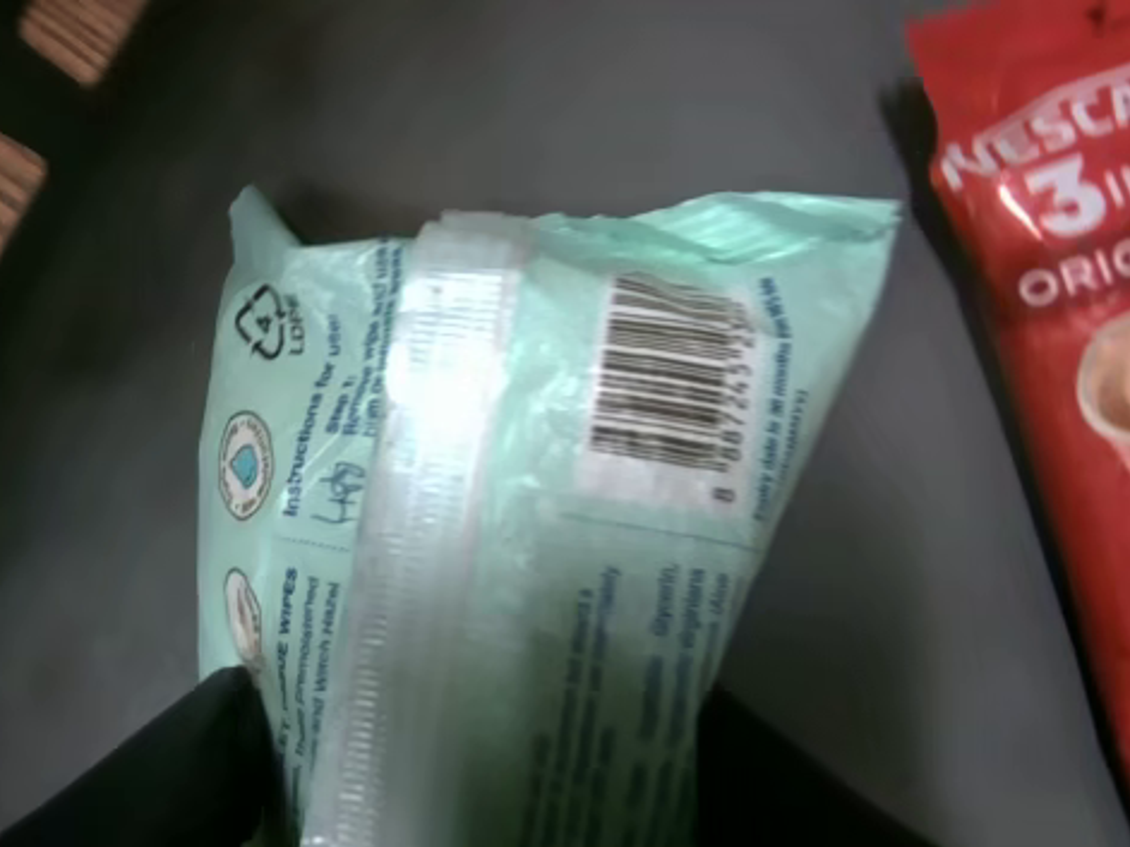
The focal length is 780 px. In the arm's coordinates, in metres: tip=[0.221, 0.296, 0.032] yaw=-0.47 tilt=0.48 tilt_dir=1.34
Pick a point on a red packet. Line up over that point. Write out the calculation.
Red packet: at (1073, 181)
Going straight down, the gripper lands at: (458, 708)
Error right in the picture ≈ 0.073 m
Error up in the picture ≈ 0.065 m
Picture right, in the arm's axes = (cos(yaw), sin(yaw)) = (cos(-0.47), sin(-0.47)) = (0.892, -0.453)
Picture up, in the arm's axes = (-sin(yaw), cos(yaw)) = (0.453, 0.892)
Move = error right · picture right + error up · picture up = 0.073 · (0.892, -0.453) + 0.065 · (0.453, 0.892) = (0.095, 0.025) m
Goal = tip + move = (0.221, 0.296) + (0.095, 0.025) = (0.316, 0.321) m
Distance to move = √(0.095² + 0.025²) = 0.098 m
Lined up already (within 0.02 m)? 0.098 ≥ 0.02, so no
